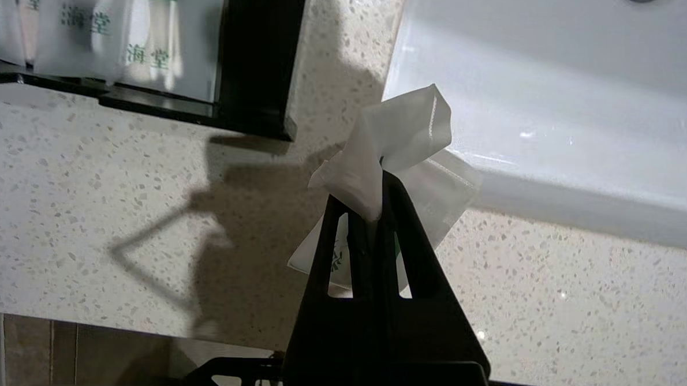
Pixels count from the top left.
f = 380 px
Q: Between the spot at (90, 309) and the spot at (128, 9), which is further from where the shot was taken?
[A] the spot at (128, 9)
[B] the spot at (90, 309)
A: [B] the spot at (90, 309)
Q: How far is it from the spot at (90, 309) over to the spot at (436, 278)?
[A] 0.05 m
[B] 0.54 m
[C] 0.11 m
[D] 0.25 m
A: [D] 0.25 m
Q: What's the camera's distance to the spot at (573, 275)?
[A] 0.11 m
[B] 0.40 m
[C] 0.17 m
[D] 0.26 m
A: [D] 0.26 m
Q: depth from camera for the spot at (17, 118)
[A] 0.33 m
[B] 0.21 m
A: [B] 0.21 m
Q: what is distance of the spot at (436, 278) to the camera
[A] 0.15 m
[B] 0.09 m
[C] 0.26 m
[D] 0.43 m
A: [B] 0.09 m
Q: Guess how far the spot at (268, 289) is from the lens.
[A] 0.25 m
[B] 0.81 m
[C] 0.45 m
[D] 1.47 m
A: [A] 0.25 m
